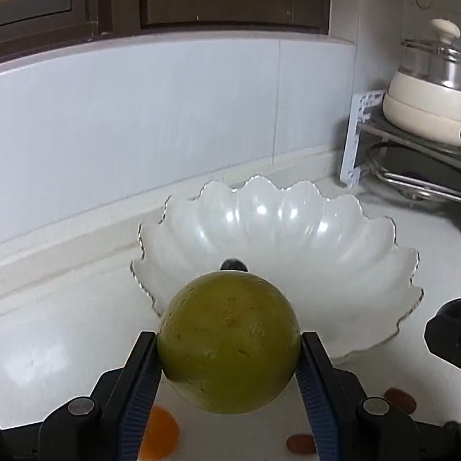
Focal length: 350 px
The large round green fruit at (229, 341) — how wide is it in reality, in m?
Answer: 0.045 m.
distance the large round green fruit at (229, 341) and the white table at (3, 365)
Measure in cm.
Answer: 31.0 cm.
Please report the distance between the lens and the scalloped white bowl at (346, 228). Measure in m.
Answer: 0.412 m.
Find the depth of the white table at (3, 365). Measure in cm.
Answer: 28.9 cm.
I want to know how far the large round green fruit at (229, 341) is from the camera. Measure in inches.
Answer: 3.8 in.
